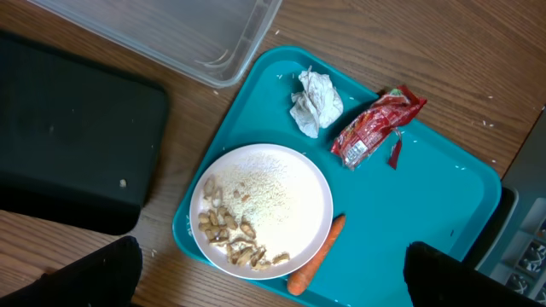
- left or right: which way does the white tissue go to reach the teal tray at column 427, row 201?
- Right.
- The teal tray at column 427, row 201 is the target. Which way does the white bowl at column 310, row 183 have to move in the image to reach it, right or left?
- Right.
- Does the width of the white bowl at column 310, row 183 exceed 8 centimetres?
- Yes.
